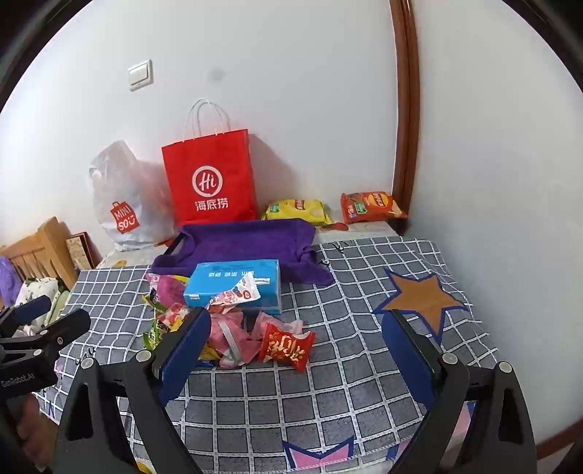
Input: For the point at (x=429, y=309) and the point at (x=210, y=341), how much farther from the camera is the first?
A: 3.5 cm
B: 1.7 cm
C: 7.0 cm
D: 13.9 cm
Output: C
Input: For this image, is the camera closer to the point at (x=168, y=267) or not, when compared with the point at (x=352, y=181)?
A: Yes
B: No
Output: A
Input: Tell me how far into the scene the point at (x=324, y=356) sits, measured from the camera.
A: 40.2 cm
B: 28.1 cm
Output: B
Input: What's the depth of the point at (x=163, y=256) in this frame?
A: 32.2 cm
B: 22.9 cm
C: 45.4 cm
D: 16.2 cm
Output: C
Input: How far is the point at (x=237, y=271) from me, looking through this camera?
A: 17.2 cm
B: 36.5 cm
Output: B
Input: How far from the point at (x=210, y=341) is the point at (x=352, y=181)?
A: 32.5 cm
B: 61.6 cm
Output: B
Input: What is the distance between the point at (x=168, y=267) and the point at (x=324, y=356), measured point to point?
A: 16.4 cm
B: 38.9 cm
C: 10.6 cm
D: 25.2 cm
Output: B
